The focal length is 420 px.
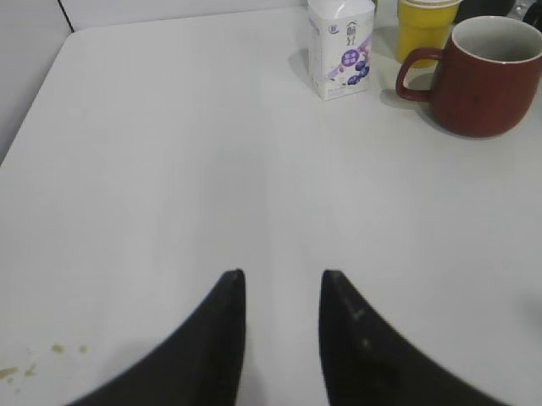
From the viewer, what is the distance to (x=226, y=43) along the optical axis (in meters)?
0.552

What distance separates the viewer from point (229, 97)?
0.472 m

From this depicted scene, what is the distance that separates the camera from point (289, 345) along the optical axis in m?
0.280

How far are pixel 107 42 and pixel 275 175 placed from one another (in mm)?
353

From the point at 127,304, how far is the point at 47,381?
6.7 centimetres

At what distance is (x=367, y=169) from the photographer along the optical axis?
0.382 m

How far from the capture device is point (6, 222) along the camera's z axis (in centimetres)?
37.2

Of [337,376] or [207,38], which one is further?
[207,38]

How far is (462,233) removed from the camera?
1.077 ft

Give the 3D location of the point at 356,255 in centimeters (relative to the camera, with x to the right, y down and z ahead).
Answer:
(6.6, 5.2, 32.2)

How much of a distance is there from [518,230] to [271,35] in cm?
38.3

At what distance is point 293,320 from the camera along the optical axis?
29.2cm

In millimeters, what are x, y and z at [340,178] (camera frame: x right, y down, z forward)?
(63, -10, 377)

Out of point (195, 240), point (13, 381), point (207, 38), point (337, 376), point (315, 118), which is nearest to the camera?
point (337, 376)

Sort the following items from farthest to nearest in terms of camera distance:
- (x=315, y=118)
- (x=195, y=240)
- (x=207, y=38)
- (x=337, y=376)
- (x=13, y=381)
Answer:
(x=207, y=38)
(x=315, y=118)
(x=195, y=240)
(x=13, y=381)
(x=337, y=376)

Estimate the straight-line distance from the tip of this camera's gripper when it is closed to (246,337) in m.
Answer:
0.180

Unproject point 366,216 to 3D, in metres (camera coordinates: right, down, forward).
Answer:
(0.079, 0.023, 0.345)

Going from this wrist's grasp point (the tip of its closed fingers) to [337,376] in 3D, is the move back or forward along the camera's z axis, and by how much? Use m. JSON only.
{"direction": "back", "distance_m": 0.026}

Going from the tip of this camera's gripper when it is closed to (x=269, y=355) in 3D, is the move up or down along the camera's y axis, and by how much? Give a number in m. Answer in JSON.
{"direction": "down", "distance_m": 0.075}

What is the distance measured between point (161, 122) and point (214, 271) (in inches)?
7.97

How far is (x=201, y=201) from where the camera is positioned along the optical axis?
1.218ft

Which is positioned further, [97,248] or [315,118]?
[315,118]

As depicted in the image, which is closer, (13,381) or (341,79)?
(13,381)

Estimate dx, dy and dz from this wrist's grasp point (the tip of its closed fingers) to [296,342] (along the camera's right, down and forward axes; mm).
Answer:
(15, 68, 161)

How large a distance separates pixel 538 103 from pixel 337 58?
0.207 meters

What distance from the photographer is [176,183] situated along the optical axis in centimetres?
38.8

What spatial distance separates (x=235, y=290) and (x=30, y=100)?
1.703ft
